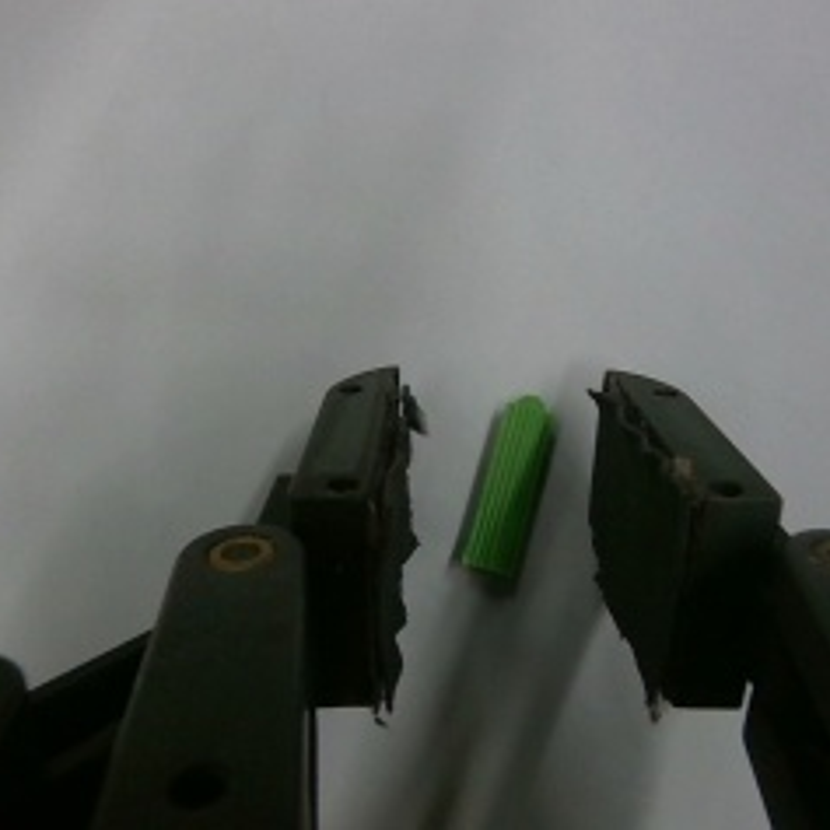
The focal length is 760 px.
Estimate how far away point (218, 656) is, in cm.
5.7
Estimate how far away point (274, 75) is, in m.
0.123
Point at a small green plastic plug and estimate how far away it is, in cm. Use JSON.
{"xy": [502, 481], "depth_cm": 10.6}
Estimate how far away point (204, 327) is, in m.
0.114
